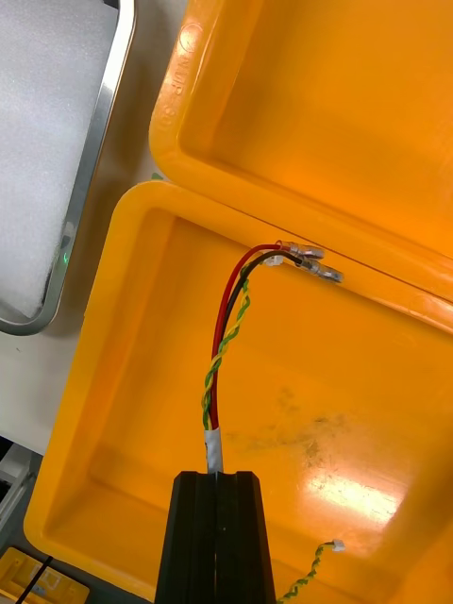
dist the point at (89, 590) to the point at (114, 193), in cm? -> around 173.5 centimeters
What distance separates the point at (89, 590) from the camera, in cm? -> around 143.9 centimeters
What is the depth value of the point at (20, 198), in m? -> around 0.270 meters
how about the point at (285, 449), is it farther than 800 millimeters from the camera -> no
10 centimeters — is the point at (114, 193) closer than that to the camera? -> no
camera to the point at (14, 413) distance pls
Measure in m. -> around 0.344 meters
